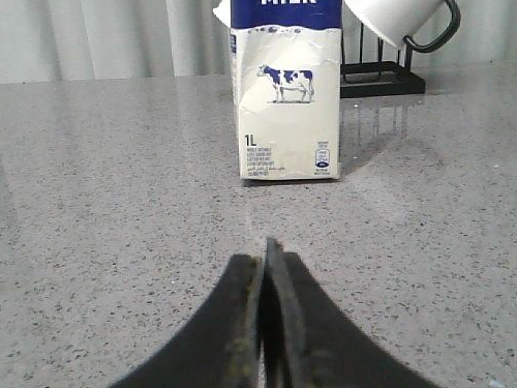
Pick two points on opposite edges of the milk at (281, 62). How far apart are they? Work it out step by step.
Real span: about 7.3 cm
Endpoints: (232, 62), (339, 62)
Apparent span = 339 - 232 = 107 px
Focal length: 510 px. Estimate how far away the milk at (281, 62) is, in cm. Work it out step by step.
Distance from the camera = focal length * real span / apparent span = 510 * 7.3 / 107 = 34.8 cm
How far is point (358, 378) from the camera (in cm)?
6.8
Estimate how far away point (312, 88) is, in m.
0.349
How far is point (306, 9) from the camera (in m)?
0.332
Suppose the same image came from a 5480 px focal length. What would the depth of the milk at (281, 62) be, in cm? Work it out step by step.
Distance from the camera = focal length * real span / apparent span = 5480 * 7.3 / 107 = 373.9 cm
